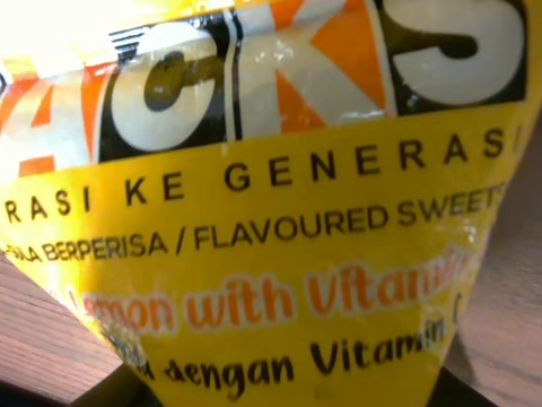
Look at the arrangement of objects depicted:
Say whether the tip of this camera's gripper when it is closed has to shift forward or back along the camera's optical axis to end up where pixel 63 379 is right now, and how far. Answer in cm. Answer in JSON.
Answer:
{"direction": "forward", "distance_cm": 7.9}

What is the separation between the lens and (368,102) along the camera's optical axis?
0.198 feet

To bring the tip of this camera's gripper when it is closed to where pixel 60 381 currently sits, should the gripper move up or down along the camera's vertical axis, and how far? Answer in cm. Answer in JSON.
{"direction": "down", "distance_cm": 5.1}

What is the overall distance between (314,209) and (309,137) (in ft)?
0.040

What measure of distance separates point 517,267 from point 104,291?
0.095 meters

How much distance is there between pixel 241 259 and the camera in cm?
6.1

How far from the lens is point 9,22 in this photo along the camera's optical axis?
8.3cm

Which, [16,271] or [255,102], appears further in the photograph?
[16,271]

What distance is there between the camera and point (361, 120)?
0.060 metres

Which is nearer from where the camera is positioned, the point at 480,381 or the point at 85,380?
the point at 480,381

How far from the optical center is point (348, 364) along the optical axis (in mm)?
58

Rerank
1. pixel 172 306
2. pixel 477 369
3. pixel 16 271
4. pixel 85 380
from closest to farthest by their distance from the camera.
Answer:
pixel 172 306
pixel 477 369
pixel 16 271
pixel 85 380

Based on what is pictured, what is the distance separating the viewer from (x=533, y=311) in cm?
9.6

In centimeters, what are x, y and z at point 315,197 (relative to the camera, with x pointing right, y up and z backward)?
(0.7, 0.1, -6.0)

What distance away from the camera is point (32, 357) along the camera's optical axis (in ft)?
0.556

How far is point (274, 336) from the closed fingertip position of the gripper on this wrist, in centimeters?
3.8

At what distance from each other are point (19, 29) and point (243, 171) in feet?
0.215

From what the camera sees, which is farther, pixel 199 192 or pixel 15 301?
pixel 15 301

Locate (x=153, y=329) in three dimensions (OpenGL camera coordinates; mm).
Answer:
(-20, -21, -62)

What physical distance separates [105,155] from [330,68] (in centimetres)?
4.3

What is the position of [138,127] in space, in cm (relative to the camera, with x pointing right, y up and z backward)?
(-2.4, 1.4, -6.8)

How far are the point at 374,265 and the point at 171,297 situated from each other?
0.112ft

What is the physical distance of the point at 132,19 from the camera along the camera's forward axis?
0.076 meters

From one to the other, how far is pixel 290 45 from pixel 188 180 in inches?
1.17

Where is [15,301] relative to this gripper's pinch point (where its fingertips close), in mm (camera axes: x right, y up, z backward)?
(-104, -5, -53)

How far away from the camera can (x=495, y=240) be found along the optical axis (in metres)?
0.088

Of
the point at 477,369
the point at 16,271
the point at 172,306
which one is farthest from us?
the point at 16,271
